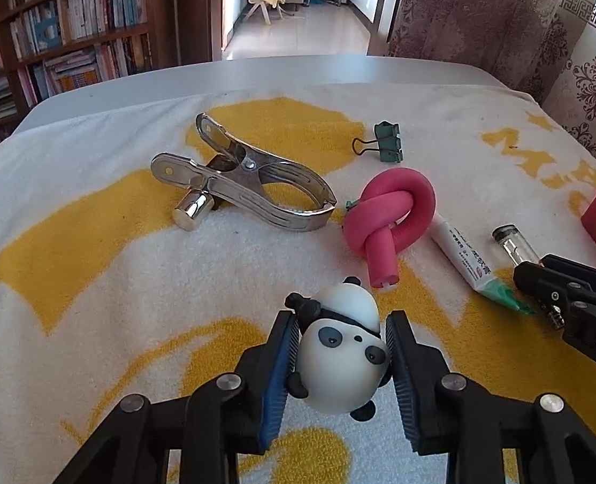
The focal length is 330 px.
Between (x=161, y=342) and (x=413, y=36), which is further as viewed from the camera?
(x=413, y=36)

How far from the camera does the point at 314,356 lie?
10.0 centimetres

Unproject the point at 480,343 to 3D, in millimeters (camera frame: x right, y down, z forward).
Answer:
(97, 56, 153)

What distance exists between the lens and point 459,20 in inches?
16.36

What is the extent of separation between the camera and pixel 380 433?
12.5 centimetres

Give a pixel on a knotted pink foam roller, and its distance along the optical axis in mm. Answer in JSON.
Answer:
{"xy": [388, 214], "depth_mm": 169}

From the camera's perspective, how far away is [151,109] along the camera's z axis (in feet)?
1.021

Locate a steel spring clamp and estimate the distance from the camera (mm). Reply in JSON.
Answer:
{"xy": [252, 184], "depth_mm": 189}

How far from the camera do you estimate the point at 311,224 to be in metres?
0.198

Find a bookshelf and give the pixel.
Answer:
[43, 18]

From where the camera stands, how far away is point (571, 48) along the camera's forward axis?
16.59 inches

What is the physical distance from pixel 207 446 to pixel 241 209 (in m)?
0.169

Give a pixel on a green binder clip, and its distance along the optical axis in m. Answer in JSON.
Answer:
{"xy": [386, 141], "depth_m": 0.245}

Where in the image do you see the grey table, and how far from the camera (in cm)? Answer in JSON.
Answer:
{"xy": [284, 69], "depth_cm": 39.1}

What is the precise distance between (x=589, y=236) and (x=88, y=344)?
380 millimetres

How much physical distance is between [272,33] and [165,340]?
10.336ft

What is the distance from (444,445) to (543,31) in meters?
0.635

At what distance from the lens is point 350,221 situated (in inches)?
6.74

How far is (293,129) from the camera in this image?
0.919ft

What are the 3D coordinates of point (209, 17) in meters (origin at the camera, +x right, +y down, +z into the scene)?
(-0.402, -0.919, 1.101)

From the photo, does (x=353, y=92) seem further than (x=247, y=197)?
Yes

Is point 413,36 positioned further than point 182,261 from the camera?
Yes
